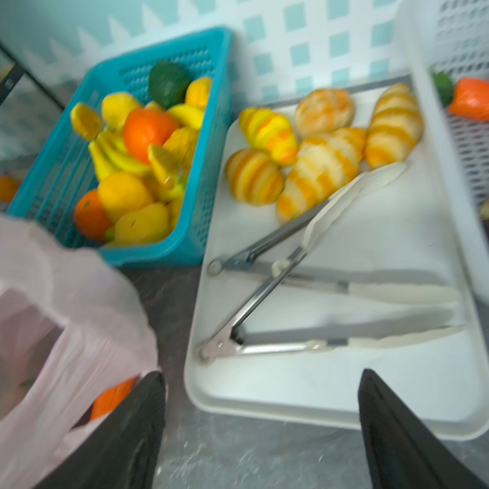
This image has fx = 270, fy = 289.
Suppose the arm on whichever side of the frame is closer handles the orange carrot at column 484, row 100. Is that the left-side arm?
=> No.
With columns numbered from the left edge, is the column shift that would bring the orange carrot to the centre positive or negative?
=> Negative.
